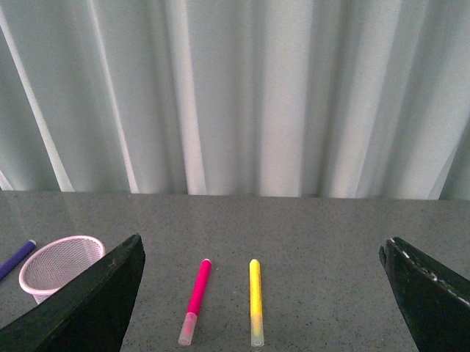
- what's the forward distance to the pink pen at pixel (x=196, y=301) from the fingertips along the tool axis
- 0.184 m
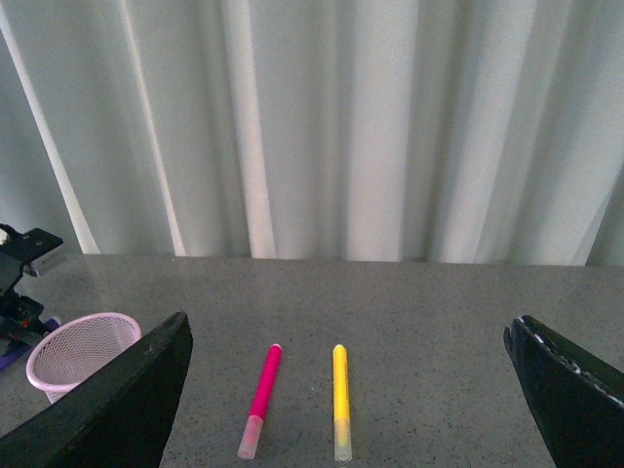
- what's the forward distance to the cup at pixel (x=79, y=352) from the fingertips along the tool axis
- 0.171 m
